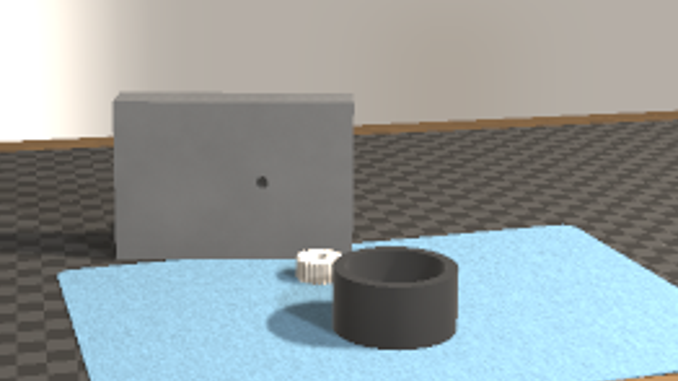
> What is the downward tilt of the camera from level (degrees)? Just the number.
16
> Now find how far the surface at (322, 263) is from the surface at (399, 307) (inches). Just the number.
6.0
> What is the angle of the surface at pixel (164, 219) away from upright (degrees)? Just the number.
0
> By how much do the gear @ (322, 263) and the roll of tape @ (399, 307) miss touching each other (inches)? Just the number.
2.3
